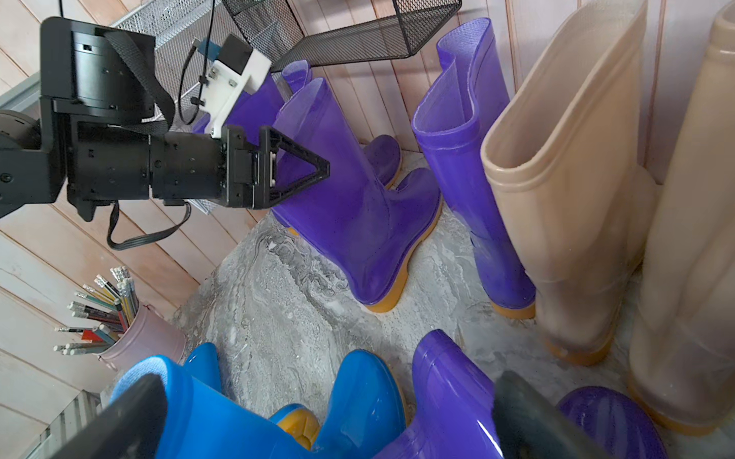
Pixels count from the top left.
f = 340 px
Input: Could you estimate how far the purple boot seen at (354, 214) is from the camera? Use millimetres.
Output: 424 millimetres.
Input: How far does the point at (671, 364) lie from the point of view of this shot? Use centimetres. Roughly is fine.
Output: 27 centimetres.
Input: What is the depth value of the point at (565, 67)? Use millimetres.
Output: 232 millimetres.
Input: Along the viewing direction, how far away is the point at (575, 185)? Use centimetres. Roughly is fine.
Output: 21 centimetres.
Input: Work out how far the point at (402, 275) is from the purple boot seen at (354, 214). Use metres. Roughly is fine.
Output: 0.12 metres.
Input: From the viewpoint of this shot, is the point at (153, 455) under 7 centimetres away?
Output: No.
